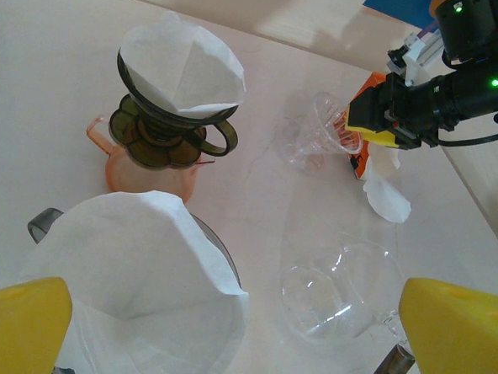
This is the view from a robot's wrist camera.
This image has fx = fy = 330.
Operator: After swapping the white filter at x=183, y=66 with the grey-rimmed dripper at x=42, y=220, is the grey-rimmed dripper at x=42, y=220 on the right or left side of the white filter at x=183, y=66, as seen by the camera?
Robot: right
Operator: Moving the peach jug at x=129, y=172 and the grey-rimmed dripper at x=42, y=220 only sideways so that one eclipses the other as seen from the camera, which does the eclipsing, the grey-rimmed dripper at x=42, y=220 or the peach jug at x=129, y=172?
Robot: the grey-rimmed dripper
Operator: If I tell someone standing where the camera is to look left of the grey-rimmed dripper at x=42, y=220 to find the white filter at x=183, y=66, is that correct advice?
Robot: no
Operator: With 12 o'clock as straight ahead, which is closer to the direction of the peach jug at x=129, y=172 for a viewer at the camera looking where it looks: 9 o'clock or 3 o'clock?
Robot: 9 o'clock
